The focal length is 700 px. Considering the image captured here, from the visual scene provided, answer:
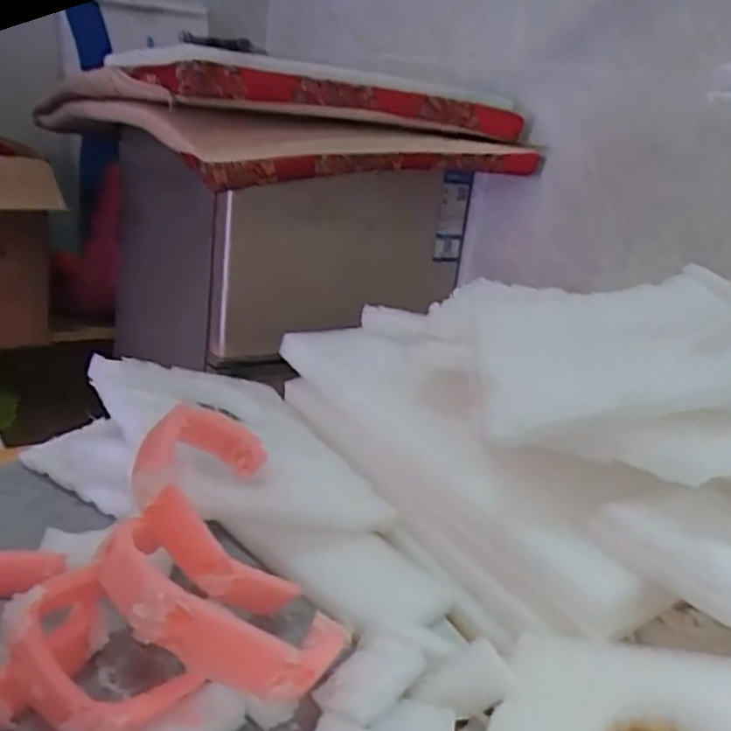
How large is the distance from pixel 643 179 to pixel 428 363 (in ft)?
1.92

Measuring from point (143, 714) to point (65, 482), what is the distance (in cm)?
27.5

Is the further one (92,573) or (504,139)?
(504,139)

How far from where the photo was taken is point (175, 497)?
0.43m

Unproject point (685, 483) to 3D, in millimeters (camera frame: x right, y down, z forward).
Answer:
(206, 76, 451)

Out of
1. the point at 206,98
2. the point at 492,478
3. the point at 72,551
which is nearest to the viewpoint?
the point at 72,551

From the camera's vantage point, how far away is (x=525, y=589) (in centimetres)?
49.5

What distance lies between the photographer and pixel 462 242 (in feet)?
4.04

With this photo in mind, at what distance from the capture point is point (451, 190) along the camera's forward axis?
1.12m

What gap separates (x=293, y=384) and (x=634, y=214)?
0.65m

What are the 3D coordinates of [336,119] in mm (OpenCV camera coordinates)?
(-37, -313, 890)

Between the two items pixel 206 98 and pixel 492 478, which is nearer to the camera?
pixel 492 478

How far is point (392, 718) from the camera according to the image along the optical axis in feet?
1.29

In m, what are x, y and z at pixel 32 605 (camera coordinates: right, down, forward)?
(-0.175, 0.127, 0.369)

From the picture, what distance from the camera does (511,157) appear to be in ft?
3.51

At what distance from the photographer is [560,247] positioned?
1171mm

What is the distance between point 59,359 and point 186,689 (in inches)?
40.15

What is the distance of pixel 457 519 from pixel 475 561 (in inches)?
1.41

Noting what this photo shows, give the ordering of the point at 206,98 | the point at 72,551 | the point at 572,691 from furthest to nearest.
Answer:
the point at 206,98 > the point at 72,551 > the point at 572,691

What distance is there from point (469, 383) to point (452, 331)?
70mm

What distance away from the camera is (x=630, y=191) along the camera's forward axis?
40.29 inches

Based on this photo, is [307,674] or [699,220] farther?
[699,220]

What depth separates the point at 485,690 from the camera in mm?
412
